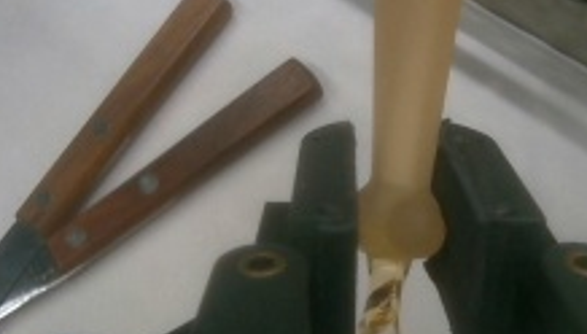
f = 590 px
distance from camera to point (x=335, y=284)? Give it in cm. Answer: 7.4 centimeters.
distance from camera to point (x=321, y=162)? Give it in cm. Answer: 8.7 centimeters.
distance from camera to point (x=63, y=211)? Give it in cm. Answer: 18.6 centimeters.
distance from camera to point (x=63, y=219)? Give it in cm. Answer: 18.6 centimeters.
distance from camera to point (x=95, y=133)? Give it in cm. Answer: 19.3 centimeters.
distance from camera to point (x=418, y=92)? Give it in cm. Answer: 7.9 centimeters.
